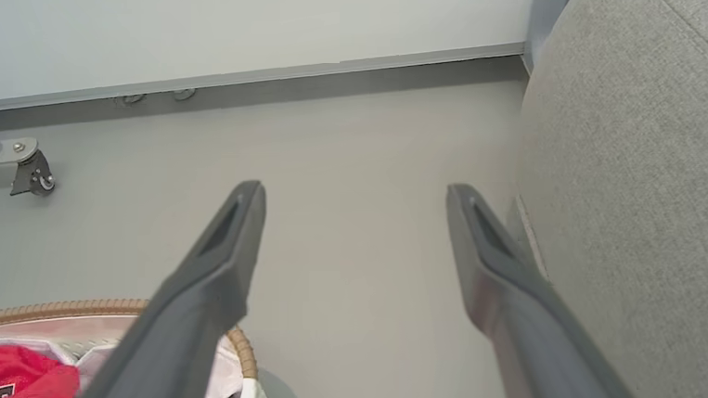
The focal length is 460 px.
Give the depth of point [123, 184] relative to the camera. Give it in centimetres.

~65.5 cm

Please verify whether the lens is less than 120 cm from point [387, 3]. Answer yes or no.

Yes

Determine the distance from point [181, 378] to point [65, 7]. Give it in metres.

~0.679 m

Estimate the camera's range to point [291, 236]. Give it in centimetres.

~56.6 cm

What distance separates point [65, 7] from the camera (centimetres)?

~57.1 cm

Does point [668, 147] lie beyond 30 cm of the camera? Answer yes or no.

No

